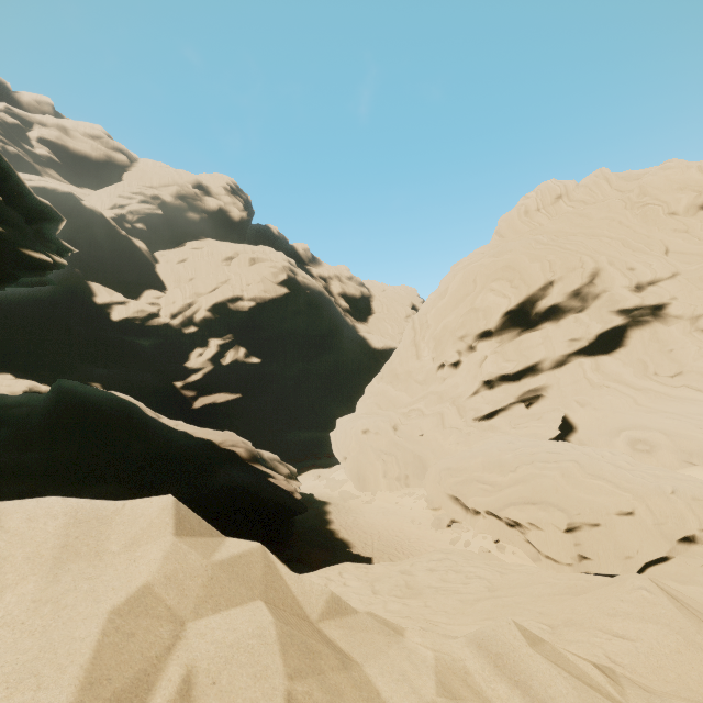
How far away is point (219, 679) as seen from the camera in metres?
1.37

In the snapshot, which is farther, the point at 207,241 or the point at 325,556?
the point at 207,241

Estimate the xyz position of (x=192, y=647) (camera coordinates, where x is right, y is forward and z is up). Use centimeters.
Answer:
(-66, 146, -123)

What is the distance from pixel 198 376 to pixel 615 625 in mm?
54395

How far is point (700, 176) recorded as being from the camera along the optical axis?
32688mm

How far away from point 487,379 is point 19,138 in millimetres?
87784

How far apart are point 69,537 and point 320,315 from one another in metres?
68.6

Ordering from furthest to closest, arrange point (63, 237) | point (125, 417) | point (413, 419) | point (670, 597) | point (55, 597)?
point (63, 237), point (413, 419), point (125, 417), point (670, 597), point (55, 597)

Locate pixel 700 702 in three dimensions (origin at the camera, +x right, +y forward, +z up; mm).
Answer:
(2575, 2596, -2592)

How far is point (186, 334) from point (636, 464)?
53984 mm

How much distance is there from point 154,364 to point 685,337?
59109mm

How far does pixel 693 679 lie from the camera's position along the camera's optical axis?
2783 millimetres

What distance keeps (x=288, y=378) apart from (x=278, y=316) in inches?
429

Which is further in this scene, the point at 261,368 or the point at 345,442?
the point at 261,368

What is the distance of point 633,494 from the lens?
1566cm

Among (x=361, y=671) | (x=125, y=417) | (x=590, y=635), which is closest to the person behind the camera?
(x=361, y=671)

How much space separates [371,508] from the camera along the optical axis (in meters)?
27.8

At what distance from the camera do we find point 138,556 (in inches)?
69.6

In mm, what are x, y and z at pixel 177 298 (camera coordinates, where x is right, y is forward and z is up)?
(-26886, 54281, 8227)

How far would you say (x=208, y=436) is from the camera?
20.8 m

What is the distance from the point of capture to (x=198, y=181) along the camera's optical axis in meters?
77.9

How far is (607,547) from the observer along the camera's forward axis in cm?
1472
